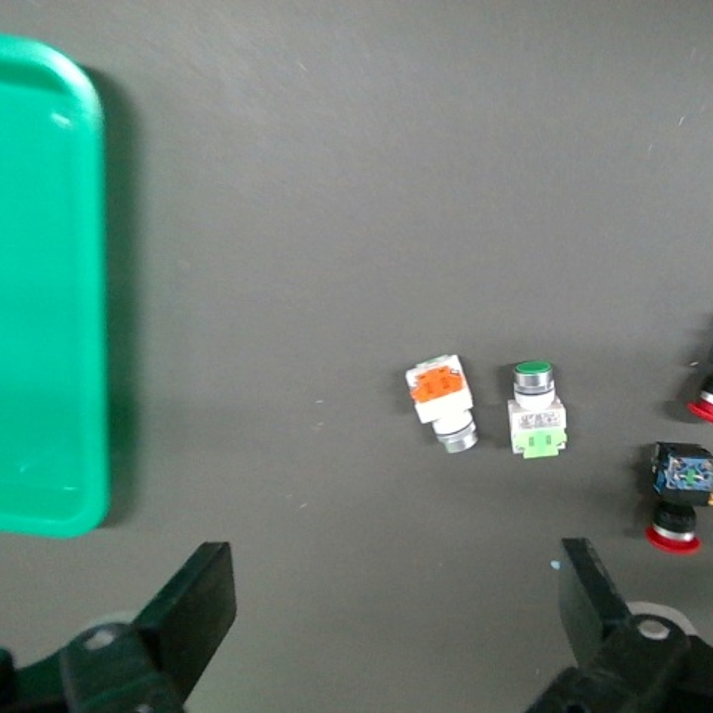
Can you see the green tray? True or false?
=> True.
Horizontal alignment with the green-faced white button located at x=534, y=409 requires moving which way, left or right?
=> right
